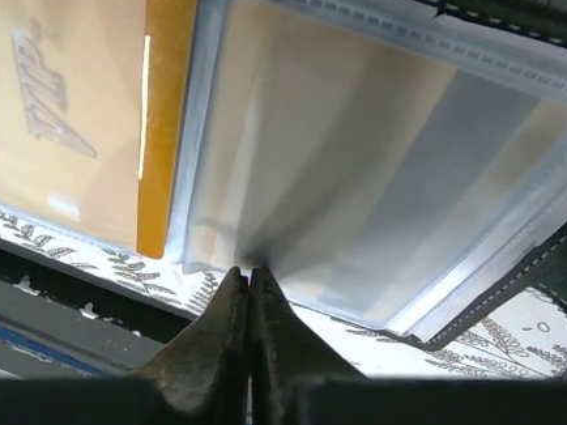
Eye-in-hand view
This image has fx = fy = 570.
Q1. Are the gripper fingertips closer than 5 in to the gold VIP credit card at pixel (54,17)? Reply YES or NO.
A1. YES

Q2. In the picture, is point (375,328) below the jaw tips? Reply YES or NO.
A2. YES

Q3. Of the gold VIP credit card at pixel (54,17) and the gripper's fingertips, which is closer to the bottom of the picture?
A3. the gripper's fingertips

